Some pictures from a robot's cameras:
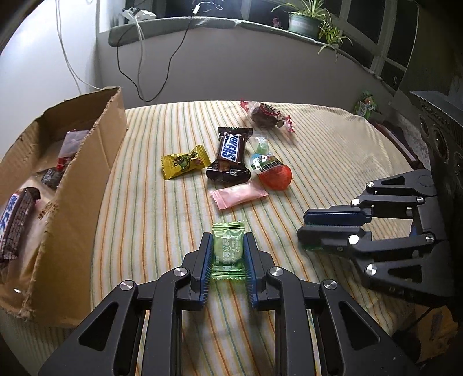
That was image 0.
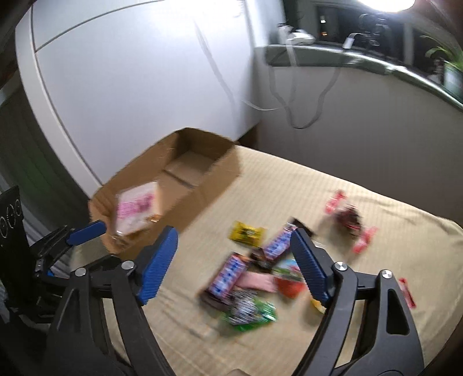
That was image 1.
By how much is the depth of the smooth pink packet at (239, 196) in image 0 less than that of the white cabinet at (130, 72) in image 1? 12.3 centimeters
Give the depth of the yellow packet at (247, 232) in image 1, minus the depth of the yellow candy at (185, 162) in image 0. 6.5 centimeters
